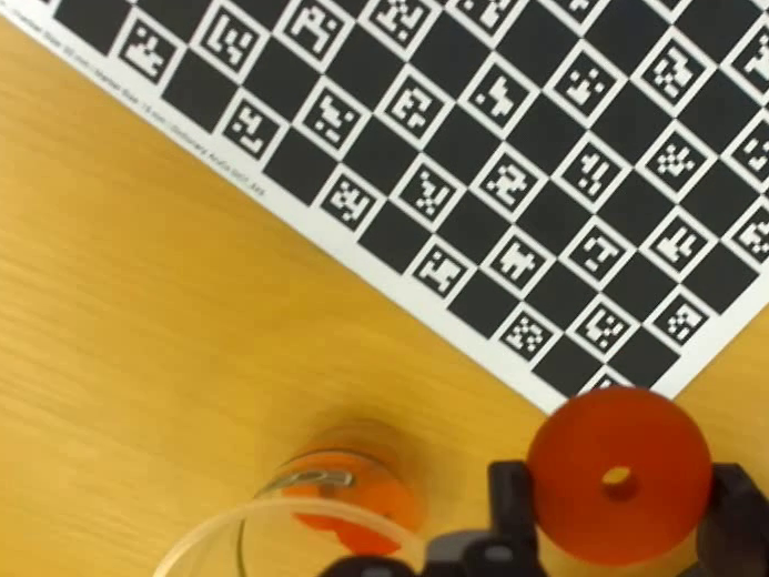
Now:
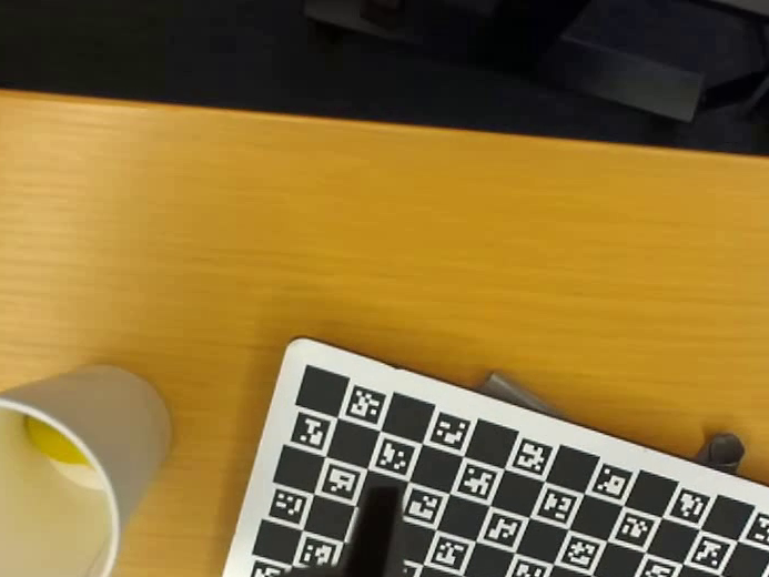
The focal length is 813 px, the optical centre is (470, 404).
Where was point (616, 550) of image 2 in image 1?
out of view
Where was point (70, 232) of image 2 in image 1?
out of view
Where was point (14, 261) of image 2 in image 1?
out of view
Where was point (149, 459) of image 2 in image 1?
out of view
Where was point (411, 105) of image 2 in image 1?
out of view
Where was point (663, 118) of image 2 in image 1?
out of view
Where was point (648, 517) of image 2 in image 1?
out of view
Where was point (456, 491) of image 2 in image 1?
out of view
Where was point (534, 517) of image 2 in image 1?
out of view
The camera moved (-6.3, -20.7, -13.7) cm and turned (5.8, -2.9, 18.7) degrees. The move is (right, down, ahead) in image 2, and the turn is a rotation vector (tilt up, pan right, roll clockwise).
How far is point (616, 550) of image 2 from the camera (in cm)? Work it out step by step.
In image 1: out of view, so can't triangulate
Depth ≈ 39.3 cm
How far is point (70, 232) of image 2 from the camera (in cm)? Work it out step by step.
In image 1: out of view, so can't triangulate
Depth ≈ 35.8 cm
